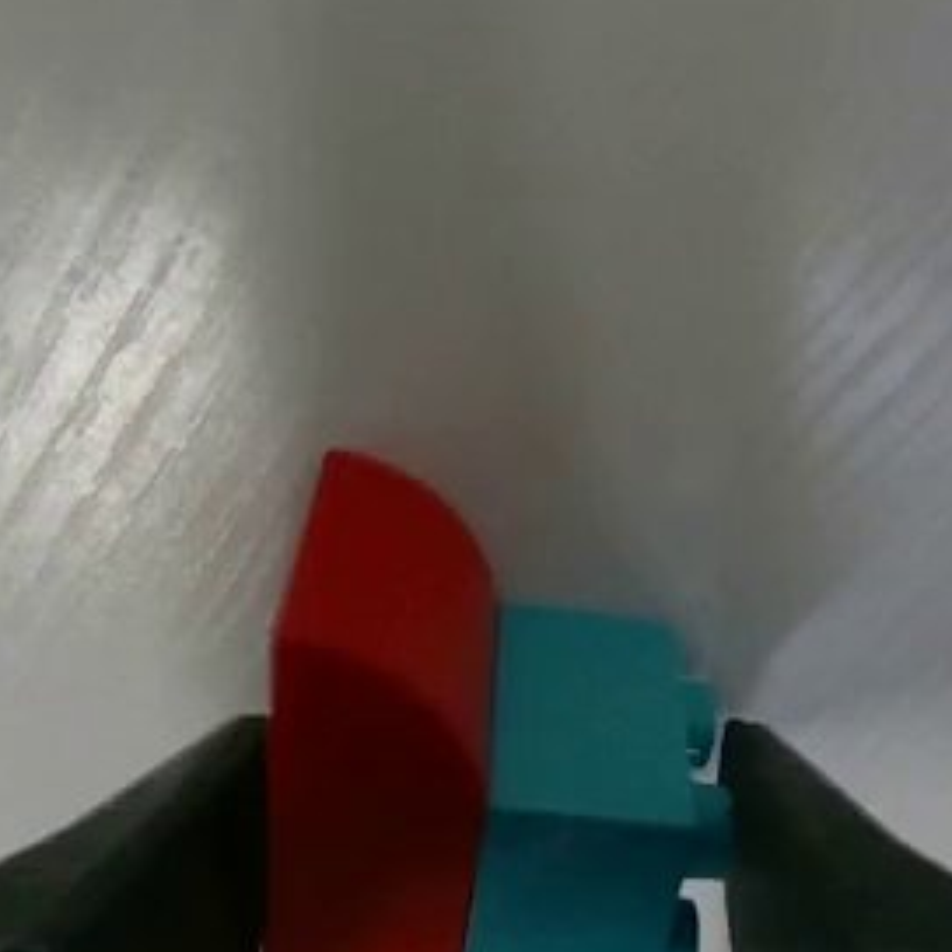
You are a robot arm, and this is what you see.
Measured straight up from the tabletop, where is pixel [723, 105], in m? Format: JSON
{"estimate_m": 0.000}
